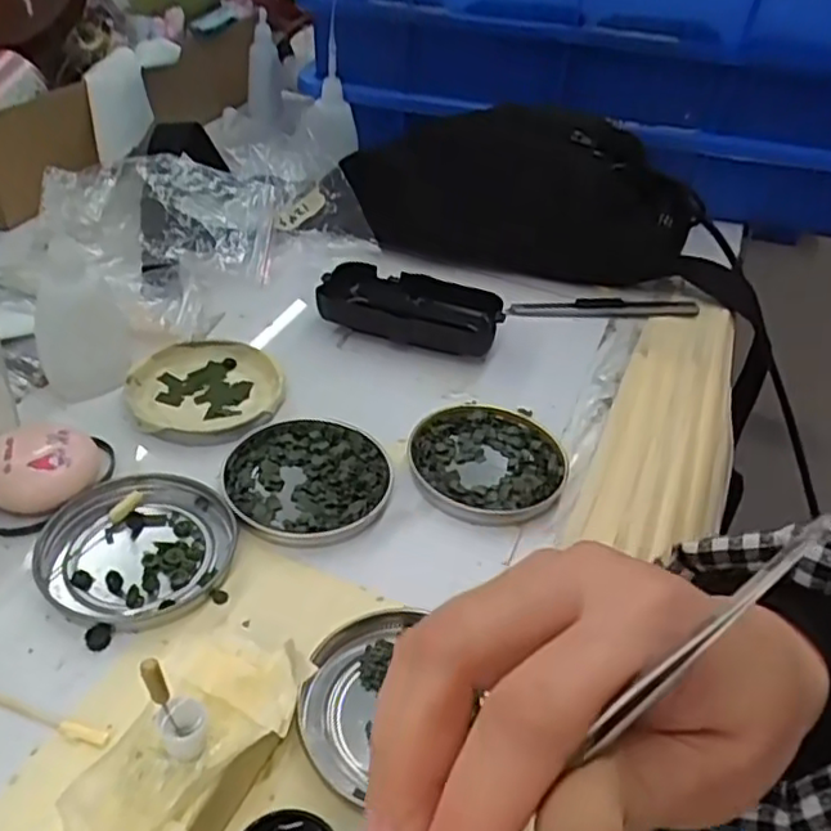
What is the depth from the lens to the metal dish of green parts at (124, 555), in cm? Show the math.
Edge pixels: (33, 551), (235, 551)
Physical size across the view ≈ 8.6 cm
Size in pixels = 235 - 33 = 202 px
Focal length ≈ 770 px
Distance = focal length × physical size / size in pixels = 770 × 8.6 / 202 = 32.8 cm
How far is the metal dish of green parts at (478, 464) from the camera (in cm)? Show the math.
Edge pixels: (409, 464), (567, 464)
Physical size across the view ≈ 8.0 cm
Size in pixels = 567 - 409 = 158 px
Distance = focal length × physical size / size in pixels = 770 × 8.0 / 158 = 39.0 cm
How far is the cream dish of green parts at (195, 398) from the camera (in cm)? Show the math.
Edge pixels: (125, 401), (284, 383)
Physical size across the view ≈ 8.6 cm
Size in pixels = √((284 - 125)² + (401 - 383)²) = 160 px
Distance = focal length × physical size / size in pixels = 770 × 8.6 / 160 = 41.4 cm
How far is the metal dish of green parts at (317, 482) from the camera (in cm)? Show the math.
Edge pixels: (221, 482), (392, 482)
Physical size across the view ≈ 8.2 cm
Size in pixels = 392 - 221 = 171 px
Distance = focal length × physical size / size in pixels = 770 × 8.2 / 171 = 36.9 cm
